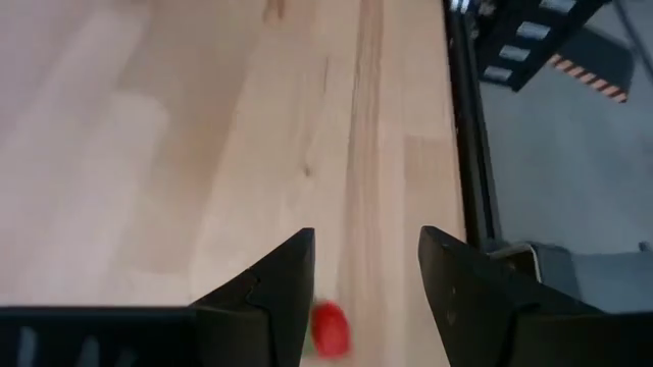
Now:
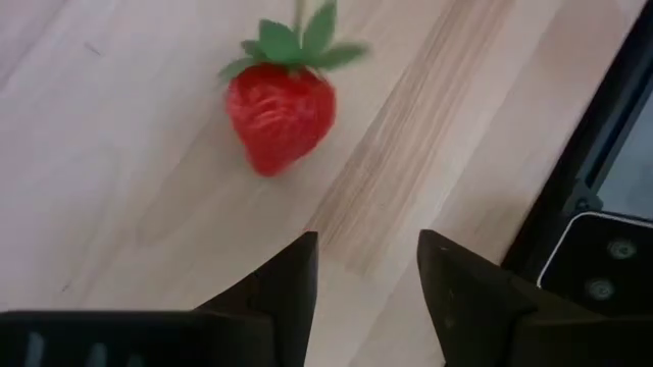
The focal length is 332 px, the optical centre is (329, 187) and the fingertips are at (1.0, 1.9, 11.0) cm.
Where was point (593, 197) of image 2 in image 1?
[499, 241]
